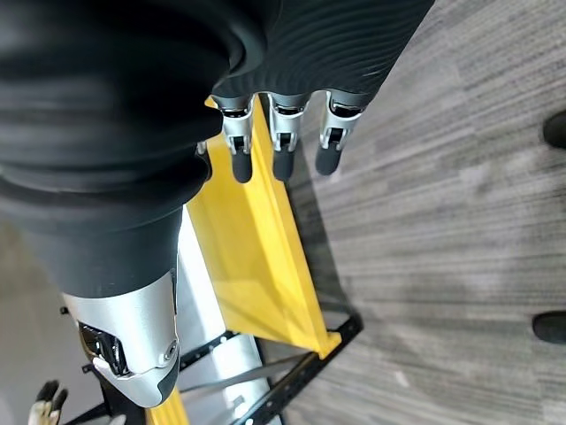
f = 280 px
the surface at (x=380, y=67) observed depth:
9.5 cm
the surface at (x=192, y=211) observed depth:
90.7 cm
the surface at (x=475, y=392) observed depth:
61.5 cm
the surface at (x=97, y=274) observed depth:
6.7 cm
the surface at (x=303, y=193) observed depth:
81.1 cm
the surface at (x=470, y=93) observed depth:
49.4 cm
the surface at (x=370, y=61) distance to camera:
9.0 cm
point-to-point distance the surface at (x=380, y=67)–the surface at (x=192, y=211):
86.2 cm
